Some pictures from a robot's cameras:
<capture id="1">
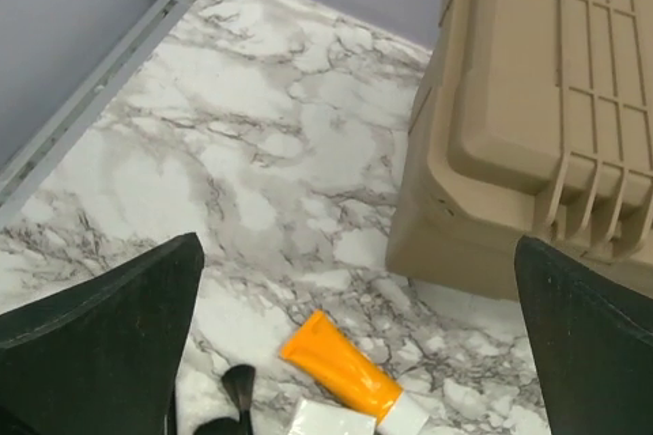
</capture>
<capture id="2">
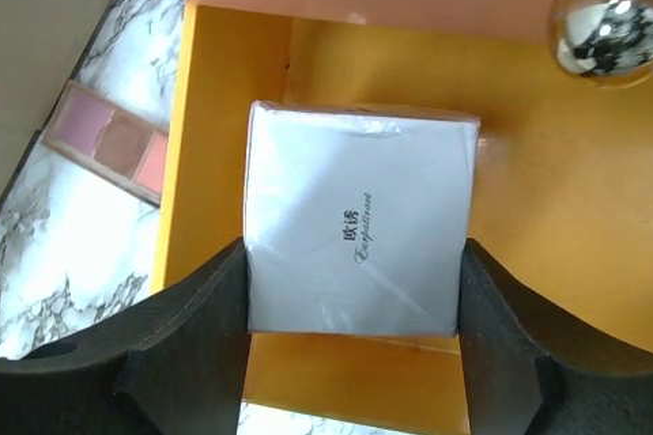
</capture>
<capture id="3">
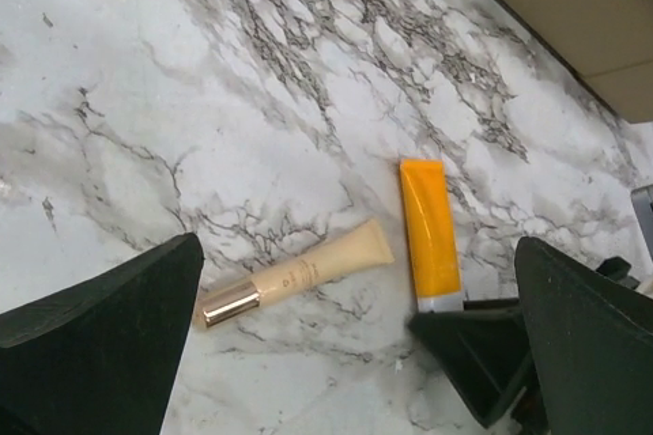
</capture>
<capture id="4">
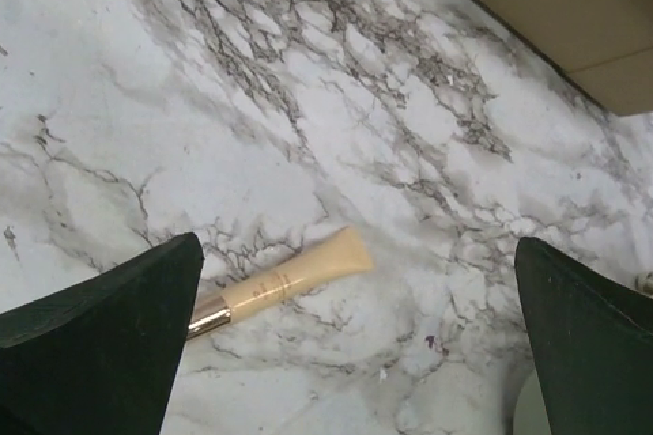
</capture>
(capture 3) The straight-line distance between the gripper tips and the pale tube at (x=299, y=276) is 14.0 centimeters.
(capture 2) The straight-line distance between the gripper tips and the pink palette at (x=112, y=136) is 25.5 centimeters.
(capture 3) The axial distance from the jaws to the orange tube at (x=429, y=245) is 11.1 centimeters.
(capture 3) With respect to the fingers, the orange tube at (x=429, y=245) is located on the right.
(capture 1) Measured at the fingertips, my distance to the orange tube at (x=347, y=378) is 28.0 centimeters.
